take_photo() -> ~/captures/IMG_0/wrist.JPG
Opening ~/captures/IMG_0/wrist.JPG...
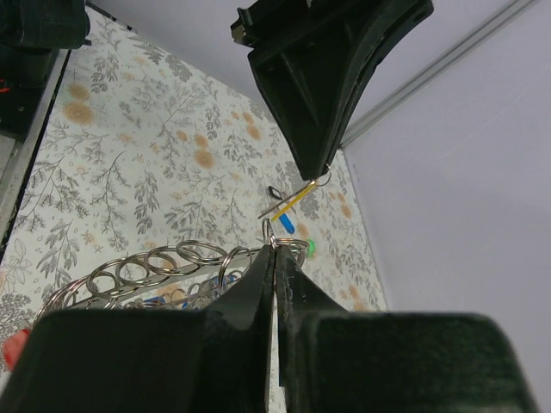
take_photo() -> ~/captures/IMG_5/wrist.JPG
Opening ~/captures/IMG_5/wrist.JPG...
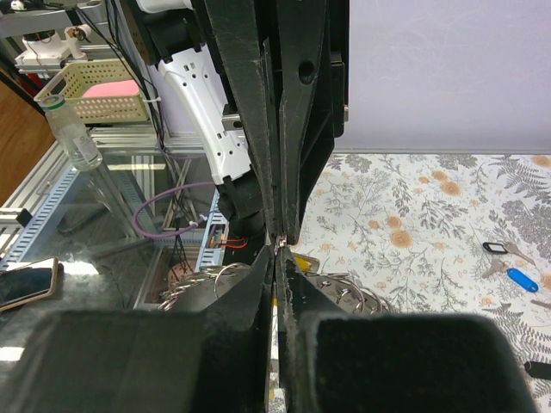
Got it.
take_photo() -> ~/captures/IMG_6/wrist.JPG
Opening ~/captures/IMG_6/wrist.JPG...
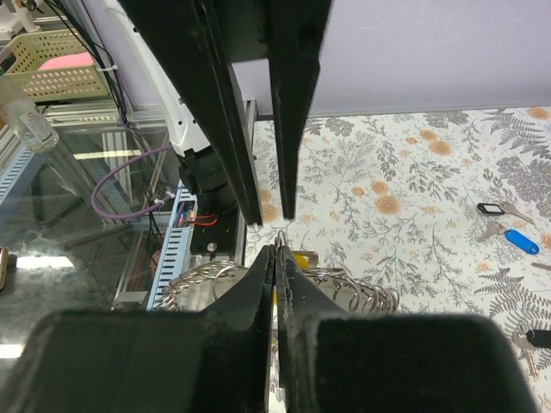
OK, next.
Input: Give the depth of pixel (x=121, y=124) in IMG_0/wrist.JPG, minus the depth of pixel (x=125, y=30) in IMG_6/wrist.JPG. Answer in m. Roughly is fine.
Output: 0.15
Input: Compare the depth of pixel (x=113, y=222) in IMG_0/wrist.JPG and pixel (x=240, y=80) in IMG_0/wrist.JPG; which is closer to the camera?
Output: pixel (x=113, y=222) in IMG_0/wrist.JPG
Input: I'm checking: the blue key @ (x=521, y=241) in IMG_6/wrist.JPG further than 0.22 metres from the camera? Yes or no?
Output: yes
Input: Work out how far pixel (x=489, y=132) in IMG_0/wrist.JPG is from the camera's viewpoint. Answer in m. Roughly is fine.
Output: 0.72
